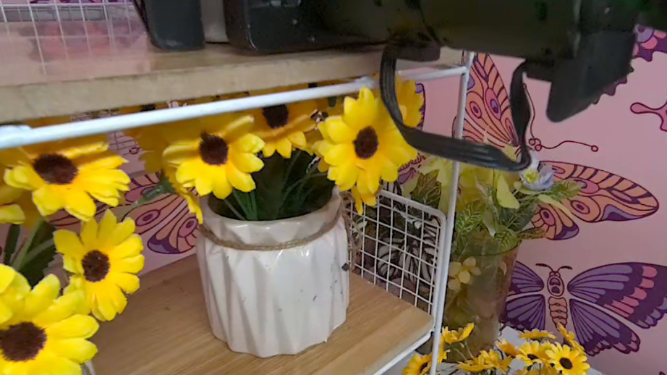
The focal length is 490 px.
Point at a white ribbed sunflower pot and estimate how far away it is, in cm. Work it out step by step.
Location: (275, 268)
Edge pixels: (202, 279), (348, 272)
Size in the image = √((348 − 202)² + (279 − 272)²) = 146 px
Actual size ≈ 8.3 cm
Distance = focal length × actual size ÷ size in the image = 490 × 8.3 ÷ 146 = 27.9 cm
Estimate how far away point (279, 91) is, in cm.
18.0
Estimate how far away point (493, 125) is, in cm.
70.9
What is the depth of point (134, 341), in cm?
29.9
